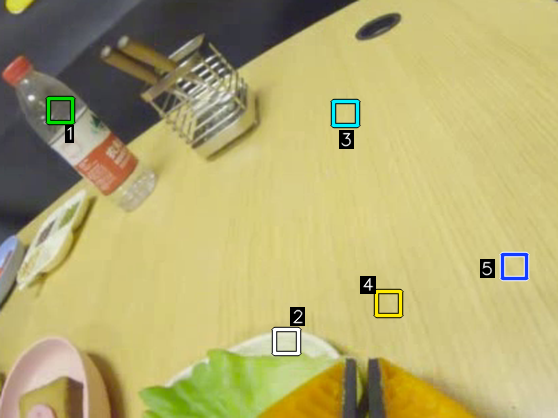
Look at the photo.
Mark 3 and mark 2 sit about 22 centimeters from each other.
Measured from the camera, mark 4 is 20 centimeters away.
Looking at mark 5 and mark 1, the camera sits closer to mark 5.
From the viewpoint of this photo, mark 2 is 21 centimeters away.
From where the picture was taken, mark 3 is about 35 centimeters away.
